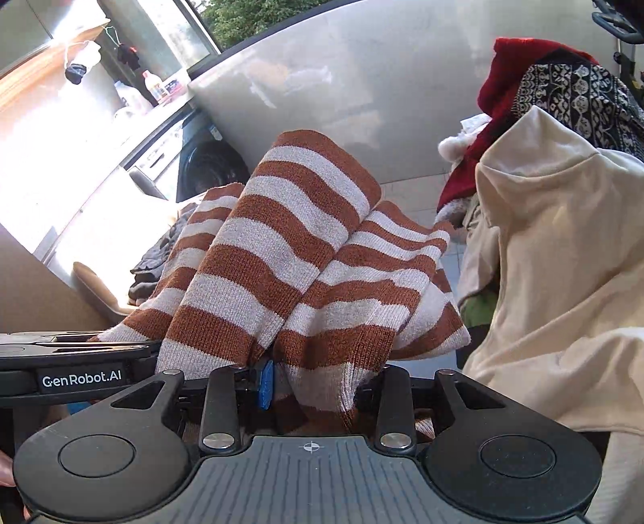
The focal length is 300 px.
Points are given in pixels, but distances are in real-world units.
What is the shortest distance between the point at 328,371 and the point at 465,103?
4.699 ft

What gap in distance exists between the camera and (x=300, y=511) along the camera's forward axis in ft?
0.129

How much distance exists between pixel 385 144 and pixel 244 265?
1.477 metres

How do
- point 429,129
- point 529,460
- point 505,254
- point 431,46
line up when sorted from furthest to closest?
point 429,129 > point 431,46 > point 505,254 > point 529,460

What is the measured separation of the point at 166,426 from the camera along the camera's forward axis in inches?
2.50

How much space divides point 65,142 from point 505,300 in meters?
1.603

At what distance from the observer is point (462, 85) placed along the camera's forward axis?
3.210ft

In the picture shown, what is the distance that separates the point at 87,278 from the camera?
0.856m

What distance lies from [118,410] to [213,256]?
7.2 centimetres

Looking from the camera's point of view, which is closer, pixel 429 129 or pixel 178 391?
pixel 178 391

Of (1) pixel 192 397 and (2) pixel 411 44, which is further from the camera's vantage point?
(2) pixel 411 44

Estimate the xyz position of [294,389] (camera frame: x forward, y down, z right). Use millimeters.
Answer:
(108, 40, -5)

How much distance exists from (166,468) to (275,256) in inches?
3.59

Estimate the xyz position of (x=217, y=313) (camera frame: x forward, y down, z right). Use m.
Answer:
(0.110, 0.012, -0.034)

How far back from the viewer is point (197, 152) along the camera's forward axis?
4.813ft

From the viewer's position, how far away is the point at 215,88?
130.3cm

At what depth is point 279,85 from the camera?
124.0 centimetres

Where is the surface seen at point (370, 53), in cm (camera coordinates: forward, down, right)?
(99.3, -96.2, 27.0)

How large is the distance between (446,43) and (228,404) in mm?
1395

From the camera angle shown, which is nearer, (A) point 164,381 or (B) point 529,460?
(B) point 529,460

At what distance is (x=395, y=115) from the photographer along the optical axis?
1210 mm

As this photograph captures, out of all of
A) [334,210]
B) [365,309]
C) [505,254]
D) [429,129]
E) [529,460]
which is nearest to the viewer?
[529,460]

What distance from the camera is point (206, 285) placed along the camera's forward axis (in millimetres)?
113
